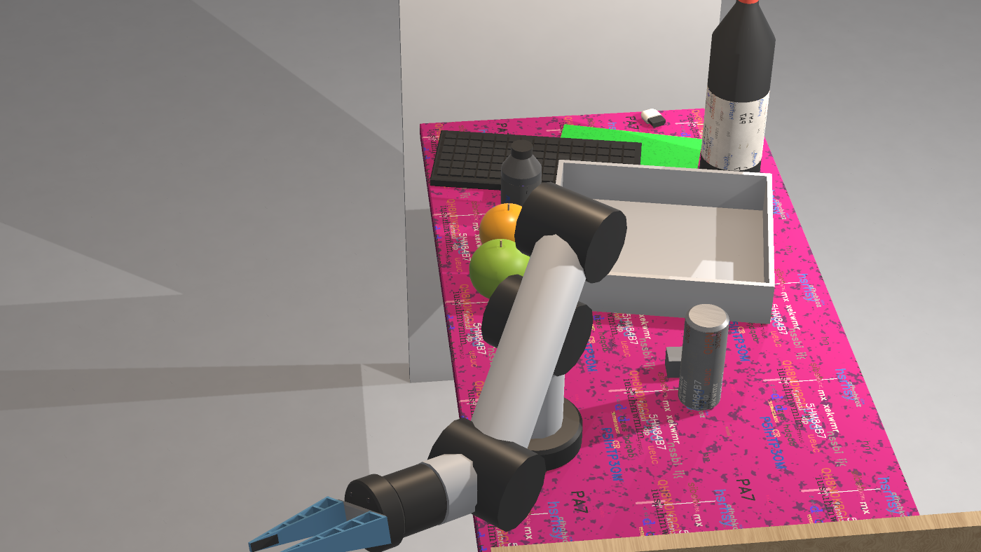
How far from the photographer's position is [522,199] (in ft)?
8.224

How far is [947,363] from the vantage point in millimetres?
3509

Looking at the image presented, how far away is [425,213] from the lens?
3210 mm

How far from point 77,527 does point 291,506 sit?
1.220 feet

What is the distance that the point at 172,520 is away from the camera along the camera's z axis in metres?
3.163

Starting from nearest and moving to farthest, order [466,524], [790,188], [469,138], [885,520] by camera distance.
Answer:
[885,520] < [469,138] < [466,524] < [790,188]

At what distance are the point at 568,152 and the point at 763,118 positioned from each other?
0.293 m

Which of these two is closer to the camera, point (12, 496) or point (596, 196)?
point (596, 196)

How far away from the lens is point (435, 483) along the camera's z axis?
1842 millimetres

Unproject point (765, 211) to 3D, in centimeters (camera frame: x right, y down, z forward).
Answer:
(38.2, -9.0, 250.8)

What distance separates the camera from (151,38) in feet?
14.626

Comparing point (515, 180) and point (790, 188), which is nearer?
point (515, 180)

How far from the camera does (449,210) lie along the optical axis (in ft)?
8.438

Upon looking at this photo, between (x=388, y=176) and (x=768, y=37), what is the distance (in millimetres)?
1638

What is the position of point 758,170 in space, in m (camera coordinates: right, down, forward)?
(0.388, -0.153, 2.613)

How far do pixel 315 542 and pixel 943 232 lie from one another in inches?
94.72

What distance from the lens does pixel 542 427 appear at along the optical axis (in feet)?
7.019
